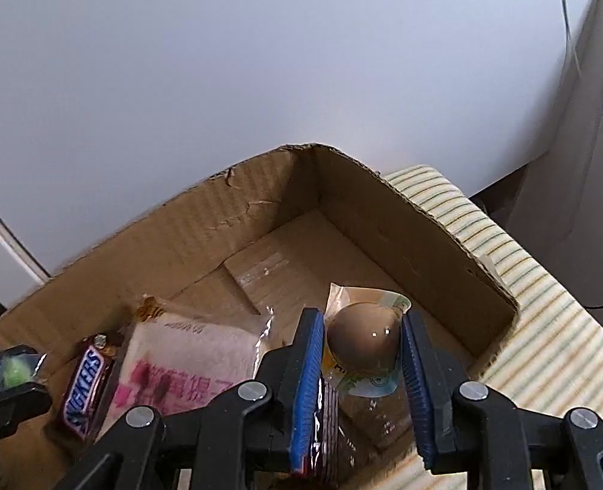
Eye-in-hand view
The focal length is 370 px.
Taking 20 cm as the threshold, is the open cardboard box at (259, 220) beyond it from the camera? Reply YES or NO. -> YES
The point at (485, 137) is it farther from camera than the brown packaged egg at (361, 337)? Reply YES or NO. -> YES
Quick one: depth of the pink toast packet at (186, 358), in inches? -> 6.4 in from the camera.
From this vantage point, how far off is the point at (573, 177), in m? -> I'd estimate 0.439 m.
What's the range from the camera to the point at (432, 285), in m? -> 0.193 m, roughly.
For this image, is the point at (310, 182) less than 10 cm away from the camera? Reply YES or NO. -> NO
